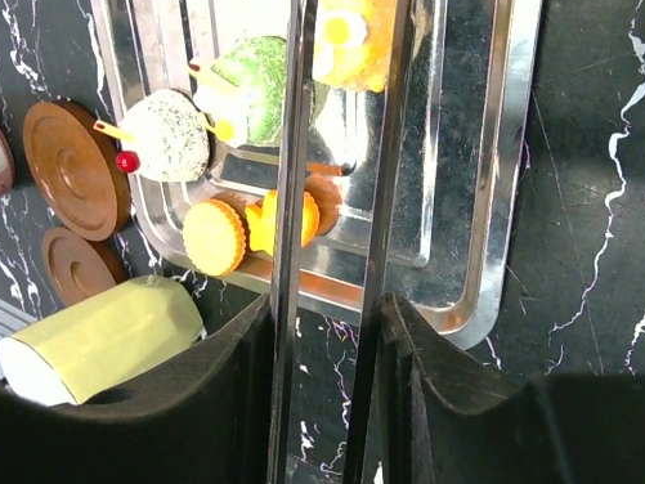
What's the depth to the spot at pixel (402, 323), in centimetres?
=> around 11.1 cm
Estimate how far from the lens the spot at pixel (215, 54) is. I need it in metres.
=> around 0.285 m
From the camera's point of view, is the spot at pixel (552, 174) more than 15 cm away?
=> yep
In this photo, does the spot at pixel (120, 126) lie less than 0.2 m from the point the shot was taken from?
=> nope
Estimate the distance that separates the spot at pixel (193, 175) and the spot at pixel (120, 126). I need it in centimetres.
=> around 4.9 cm
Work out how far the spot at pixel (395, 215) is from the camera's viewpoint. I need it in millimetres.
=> around 261 mm
